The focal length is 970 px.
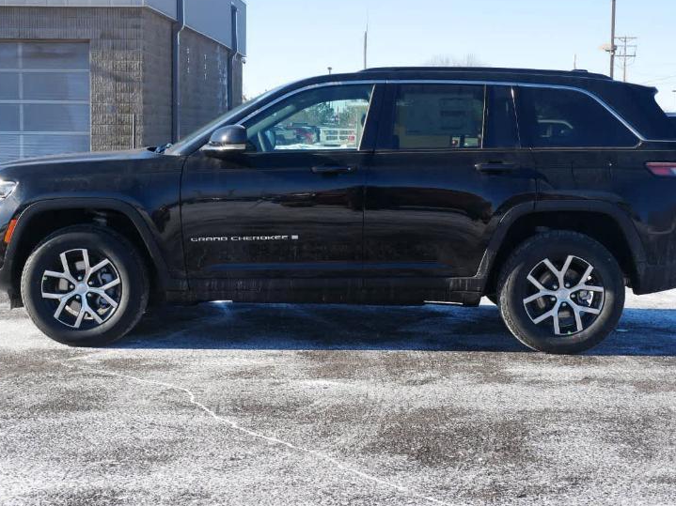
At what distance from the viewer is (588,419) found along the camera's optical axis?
5.29m

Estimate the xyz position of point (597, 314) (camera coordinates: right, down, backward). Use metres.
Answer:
(1.80, 0.43, -6.76)

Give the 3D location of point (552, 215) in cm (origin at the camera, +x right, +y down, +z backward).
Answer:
(153, -27, -691)

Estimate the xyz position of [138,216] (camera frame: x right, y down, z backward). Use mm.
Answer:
(-1362, -251, -6657)

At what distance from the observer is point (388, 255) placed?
6.73 m

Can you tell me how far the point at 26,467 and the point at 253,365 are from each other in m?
2.17

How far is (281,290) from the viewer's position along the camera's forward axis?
6.73 meters

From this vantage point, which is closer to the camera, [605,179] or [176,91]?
[605,179]

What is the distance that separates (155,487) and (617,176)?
13.2 feet

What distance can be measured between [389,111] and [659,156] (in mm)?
1924

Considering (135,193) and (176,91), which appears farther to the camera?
(176,91)

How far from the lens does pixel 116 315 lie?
6787 millimetres

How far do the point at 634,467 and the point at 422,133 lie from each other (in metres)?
3.04

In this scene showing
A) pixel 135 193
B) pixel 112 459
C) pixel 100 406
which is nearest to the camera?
pixel 112 459

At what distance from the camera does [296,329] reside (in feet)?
25.2

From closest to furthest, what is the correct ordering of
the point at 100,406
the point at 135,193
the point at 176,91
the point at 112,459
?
the point at 112,459, the point at 100,406, the point at 135,193, the point at 176,91

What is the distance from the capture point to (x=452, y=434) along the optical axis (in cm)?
500

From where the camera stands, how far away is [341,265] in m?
6.72

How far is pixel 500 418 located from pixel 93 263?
3.08m

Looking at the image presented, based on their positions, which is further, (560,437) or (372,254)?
(372,254)

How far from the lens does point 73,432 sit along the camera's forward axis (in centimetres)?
499

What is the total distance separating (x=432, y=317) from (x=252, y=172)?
235cm

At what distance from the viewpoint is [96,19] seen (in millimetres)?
21882
